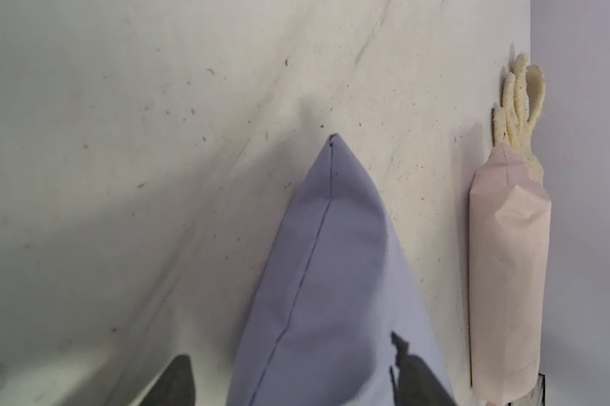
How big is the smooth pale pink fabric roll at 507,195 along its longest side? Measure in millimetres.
182

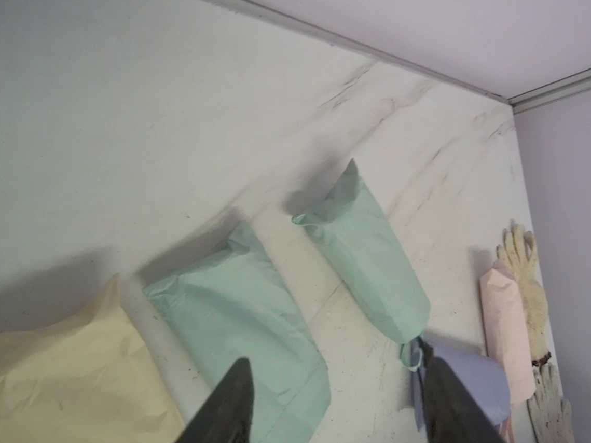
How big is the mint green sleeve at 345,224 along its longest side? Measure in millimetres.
168

